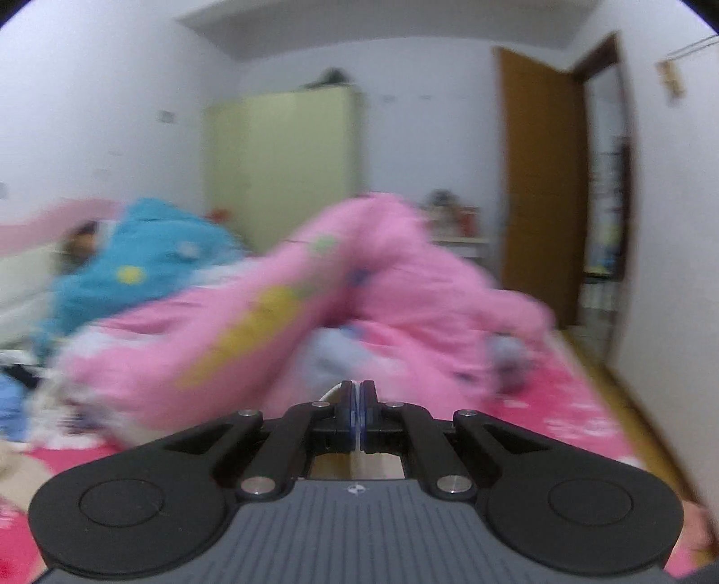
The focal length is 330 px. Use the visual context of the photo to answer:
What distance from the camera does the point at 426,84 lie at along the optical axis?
77.35 inches

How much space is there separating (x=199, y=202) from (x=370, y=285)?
1805 mm

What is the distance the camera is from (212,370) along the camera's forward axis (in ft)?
1.614

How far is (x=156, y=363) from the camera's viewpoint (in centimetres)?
46.8

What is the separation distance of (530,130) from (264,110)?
168.6 centimetres

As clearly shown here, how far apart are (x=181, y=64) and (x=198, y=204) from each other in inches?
39.62

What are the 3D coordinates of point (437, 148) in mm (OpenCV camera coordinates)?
(547, -1101, 2090)

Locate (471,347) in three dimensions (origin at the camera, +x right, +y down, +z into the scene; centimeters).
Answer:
(20.7, 7.3, 58.8)

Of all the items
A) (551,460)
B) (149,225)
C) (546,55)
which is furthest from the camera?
(546,55)

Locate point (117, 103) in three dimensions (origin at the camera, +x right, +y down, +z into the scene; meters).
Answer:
(-1.266, -1.075, 1.159)

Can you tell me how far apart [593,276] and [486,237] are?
40.58 inches

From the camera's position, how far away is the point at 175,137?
164.6 cm

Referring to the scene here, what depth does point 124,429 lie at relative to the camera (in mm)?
481

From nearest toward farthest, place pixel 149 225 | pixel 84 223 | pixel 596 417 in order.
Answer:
pixel 596 417 < pixel 149 225 < pixel 84 223

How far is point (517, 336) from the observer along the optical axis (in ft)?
2.155

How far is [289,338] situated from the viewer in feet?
1.875

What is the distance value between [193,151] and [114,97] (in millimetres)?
732

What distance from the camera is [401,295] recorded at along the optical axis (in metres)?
0.615

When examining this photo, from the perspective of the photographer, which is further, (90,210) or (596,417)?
(90,210)

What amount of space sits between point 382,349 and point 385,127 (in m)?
2.100

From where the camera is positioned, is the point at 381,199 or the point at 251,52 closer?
the point at 381,199

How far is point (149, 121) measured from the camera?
142.1 cm

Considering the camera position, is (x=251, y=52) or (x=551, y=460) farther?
(x=251, y=52)
